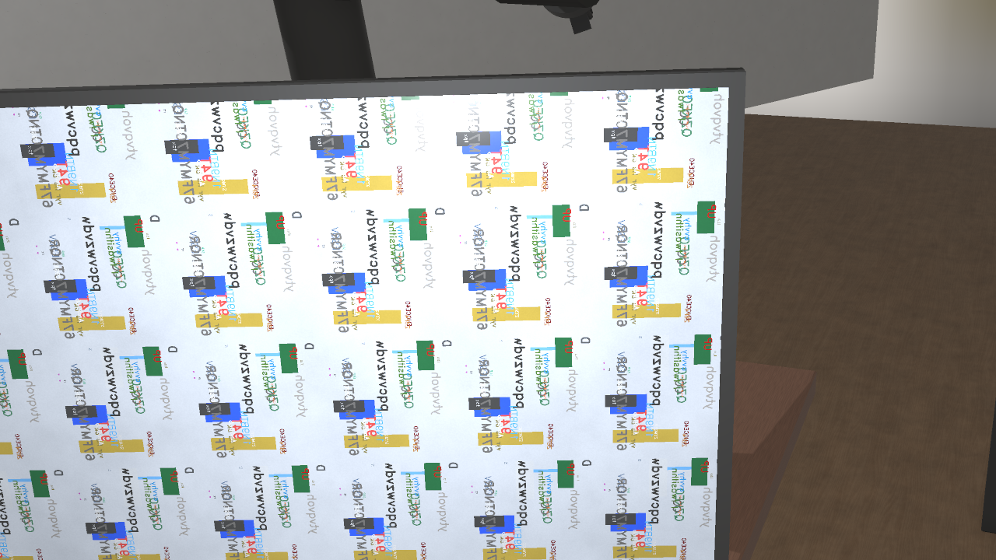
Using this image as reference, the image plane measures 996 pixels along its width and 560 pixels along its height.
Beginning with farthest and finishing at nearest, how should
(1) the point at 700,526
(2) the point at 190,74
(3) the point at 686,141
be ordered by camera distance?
(2) the point at 190,74
(1) the point at 700,526
(3) the point at 686,141

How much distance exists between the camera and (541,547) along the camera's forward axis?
0.782 meters

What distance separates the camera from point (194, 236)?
71.4 cm

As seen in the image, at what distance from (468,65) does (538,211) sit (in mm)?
4164

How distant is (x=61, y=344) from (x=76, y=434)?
5.9 centimetres

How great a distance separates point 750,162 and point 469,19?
1.226 meters

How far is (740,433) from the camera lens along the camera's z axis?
1.290 meters

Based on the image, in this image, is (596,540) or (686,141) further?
(596,540)

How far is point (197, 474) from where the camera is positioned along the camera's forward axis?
76.9cm

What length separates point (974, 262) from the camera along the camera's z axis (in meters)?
3.832

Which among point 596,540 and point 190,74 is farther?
point 190,74

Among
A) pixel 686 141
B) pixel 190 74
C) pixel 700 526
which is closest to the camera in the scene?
pixel 686 141

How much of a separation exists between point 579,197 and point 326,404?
196 millimetres

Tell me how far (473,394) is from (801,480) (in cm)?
205.2

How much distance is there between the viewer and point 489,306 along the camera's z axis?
2.380 feet

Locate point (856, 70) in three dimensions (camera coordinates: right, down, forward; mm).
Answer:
(1755, -1027, 6204)

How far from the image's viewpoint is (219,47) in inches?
164.22

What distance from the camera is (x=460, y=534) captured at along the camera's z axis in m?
0.780

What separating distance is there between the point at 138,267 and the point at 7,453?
0.152 m

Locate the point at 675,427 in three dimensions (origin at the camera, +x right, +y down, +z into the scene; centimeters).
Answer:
(10.5, 8.7, 75.0)

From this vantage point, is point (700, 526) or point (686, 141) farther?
point (700, 526)

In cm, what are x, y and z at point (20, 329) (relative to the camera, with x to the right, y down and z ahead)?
(-27.8, 2.9, 73.8)

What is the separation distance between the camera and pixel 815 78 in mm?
6032
